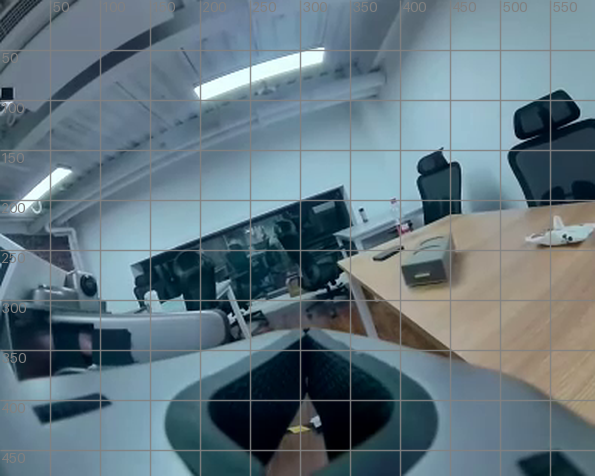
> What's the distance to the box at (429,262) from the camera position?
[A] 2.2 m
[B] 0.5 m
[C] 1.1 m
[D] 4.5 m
[B]
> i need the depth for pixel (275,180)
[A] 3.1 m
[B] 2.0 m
[A]
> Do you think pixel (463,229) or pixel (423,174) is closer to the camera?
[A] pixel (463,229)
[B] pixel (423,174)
[A]
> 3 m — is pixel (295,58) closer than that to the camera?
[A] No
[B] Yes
[B]
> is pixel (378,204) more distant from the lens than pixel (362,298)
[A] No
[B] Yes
[B]
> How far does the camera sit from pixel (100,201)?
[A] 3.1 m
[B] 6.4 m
[A]
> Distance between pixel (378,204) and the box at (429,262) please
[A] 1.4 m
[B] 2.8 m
[B]
